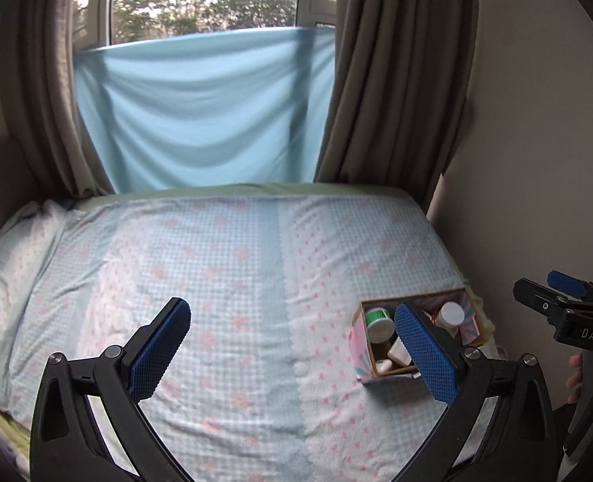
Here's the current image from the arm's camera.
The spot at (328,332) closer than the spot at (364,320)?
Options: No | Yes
No
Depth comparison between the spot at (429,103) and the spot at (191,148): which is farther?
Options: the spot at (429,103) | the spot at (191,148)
the spot at (191,148)
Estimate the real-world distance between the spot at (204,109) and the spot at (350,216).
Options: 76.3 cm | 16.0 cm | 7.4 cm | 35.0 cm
76.3 cm
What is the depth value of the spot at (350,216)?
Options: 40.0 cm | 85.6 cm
85.6 cm
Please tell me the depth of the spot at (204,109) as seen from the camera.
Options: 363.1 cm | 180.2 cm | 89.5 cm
89.5 cm
